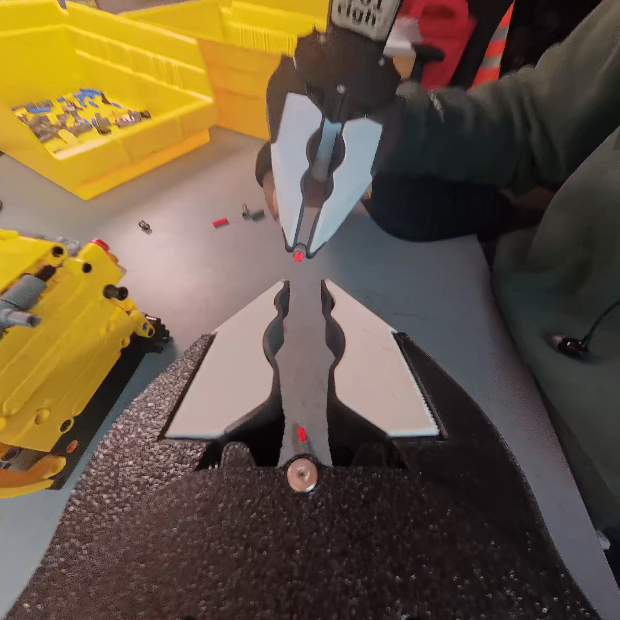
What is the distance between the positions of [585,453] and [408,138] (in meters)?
0.292

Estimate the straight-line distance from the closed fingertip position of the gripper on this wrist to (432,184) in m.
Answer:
0.255

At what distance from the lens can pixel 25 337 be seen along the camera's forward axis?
98mm

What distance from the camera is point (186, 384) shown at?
76 millimetres

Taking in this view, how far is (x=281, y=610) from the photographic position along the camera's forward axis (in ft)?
0.122

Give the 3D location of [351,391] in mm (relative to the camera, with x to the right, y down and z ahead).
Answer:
(12, 23, 74)

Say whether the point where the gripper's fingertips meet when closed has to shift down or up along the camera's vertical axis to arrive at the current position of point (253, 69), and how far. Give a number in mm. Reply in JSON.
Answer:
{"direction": "up", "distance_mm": 279}

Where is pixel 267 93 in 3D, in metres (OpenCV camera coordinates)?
(-0.026, -0.135, 0.163)

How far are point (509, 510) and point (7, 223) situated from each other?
0.416m

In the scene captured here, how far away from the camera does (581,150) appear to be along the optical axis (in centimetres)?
24.5

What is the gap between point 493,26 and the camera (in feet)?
2.772

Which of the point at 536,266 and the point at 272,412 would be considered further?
the point at 536,266

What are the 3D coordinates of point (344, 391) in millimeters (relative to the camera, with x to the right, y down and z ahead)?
(10, 23, 74)

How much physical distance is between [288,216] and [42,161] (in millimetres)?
284

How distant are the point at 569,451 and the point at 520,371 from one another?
5.6cm

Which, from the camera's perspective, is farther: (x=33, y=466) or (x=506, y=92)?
(x=506, y=92)

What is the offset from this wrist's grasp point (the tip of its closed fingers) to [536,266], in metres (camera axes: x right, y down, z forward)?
(0.195, -0.023, 0.072)

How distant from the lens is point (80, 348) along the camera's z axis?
129 millimetres

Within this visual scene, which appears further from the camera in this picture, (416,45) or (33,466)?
(416,45)

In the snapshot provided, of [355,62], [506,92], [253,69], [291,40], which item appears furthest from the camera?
[291,40]

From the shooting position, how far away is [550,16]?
207.7 cm

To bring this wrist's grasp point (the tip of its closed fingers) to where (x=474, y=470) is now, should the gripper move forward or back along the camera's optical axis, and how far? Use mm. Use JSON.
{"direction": "back", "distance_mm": 96}

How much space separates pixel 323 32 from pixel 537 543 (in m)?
0.267

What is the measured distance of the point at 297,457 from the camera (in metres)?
0.152

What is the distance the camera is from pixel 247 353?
87 mm

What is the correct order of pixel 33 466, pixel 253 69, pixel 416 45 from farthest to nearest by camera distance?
1. pixel 416 45
2. pixel 253 69
3. pixel 33 466

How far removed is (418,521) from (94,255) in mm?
153
